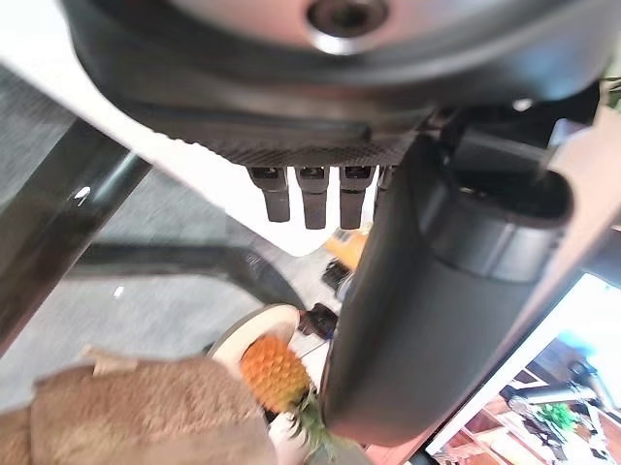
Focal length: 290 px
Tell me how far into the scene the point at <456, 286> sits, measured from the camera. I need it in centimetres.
around 5.6 centimetres
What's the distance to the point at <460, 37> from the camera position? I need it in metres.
around 0.040 metres
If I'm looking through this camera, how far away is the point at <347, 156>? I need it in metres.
around 0.077 metres
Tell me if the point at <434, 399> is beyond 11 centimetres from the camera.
no
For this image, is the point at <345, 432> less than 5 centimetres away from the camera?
no
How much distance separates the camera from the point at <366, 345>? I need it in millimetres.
around 75 millimetres
